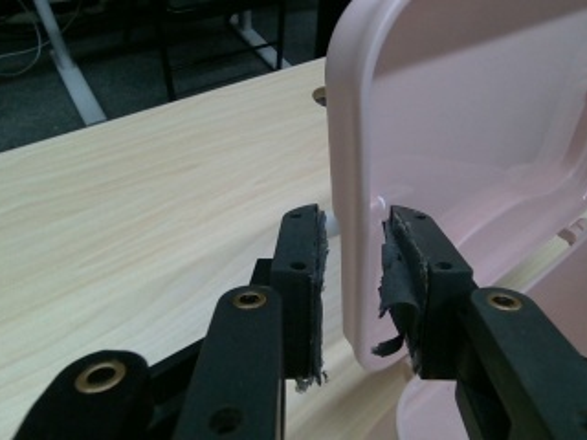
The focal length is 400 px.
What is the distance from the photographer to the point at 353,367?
31.0 centimetres

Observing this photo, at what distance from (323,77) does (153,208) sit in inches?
12.04

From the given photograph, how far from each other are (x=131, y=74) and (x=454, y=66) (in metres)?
1.662

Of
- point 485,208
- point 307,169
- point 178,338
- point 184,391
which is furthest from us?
point 307,169

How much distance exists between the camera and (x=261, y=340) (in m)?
0.062

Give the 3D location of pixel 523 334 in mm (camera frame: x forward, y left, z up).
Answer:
(59, -36, -18)

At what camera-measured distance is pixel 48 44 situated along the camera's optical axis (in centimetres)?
166.0

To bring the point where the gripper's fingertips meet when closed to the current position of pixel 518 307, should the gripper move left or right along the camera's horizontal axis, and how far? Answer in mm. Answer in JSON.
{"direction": "right", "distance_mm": 21}

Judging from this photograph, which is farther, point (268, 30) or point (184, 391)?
point (268, 30)

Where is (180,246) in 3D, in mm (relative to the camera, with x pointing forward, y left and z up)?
(371, 102, -24)

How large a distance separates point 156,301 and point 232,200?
0.123 m

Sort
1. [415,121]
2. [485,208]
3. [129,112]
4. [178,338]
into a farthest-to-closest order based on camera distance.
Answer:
1. [129,112]
2. [178,338]
3. [485,208]
4. [415,121]

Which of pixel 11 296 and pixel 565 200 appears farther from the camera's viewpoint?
pixel 11 296

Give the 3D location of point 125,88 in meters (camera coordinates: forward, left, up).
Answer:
(1.526, 0.623, 0.490)

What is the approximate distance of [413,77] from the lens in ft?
0.492

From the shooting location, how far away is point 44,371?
0.298 metres

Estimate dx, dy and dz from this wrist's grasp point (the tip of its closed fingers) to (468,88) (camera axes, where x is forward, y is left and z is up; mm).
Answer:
(63, -62, 67)

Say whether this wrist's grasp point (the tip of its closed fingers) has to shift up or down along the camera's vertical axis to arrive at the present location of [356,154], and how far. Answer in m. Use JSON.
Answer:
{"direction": "up", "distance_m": 0.024}

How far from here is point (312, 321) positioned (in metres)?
0.079

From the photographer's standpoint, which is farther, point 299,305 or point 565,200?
point 565,200

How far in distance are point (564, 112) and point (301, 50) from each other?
1757 millimetres

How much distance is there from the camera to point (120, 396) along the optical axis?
0.184 feet

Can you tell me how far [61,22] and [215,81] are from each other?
2.220 feet

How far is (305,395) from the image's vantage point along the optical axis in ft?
0.970

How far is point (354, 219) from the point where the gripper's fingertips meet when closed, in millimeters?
9

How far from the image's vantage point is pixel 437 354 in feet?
0.254

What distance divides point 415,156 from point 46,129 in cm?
150.0
